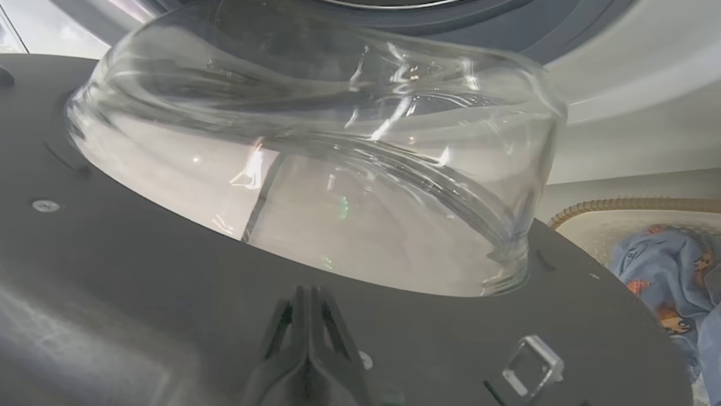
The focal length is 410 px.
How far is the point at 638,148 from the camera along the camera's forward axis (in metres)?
0.43

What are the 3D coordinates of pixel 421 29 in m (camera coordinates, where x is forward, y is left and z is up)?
(0.419, -0.056, 0.166)

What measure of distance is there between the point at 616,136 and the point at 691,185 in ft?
0.38

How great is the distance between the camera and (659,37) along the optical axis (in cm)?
28.2

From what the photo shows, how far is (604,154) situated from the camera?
0.46 m

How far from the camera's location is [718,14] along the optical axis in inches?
9.77

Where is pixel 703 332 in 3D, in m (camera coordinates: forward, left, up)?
(0.393, -0.298, -0.114)

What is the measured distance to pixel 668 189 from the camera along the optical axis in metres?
0.49

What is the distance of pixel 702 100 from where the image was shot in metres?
0.33

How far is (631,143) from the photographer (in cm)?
42.2

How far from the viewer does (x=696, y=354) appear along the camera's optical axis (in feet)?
1.34

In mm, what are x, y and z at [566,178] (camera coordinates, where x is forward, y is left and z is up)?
(554, -250, 29)

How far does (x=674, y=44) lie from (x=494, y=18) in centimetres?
14.9

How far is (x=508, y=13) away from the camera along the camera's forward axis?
1.260 ft
